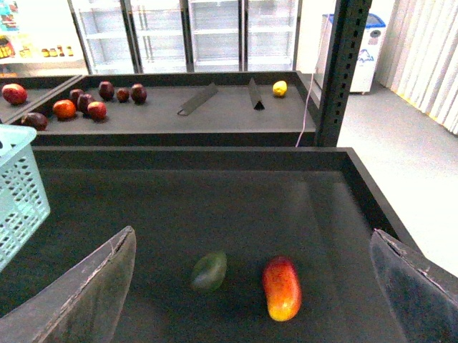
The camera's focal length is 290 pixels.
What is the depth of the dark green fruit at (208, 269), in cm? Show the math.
True span ≈ 7.0 cm
Edge pixels: (208, 253), (208, 291)
Span in pixels = 291 − 253 = 38 px
Depth = focal length × true span / span in pixels = 290 × 7.0 / 38 = 53.4 cm
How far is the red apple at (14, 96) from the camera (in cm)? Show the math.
True span ≈ 9.9 cm
Edge pixels: (14, 83), (14, 104)
Span in pixels = 104 − 83 = 21 px
Depth = focal length × true span / span in pixels = 290 × 9.9 / 21 = 136.7 cm
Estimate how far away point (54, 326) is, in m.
0.060
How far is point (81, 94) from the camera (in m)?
1.279
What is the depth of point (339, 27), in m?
0.685
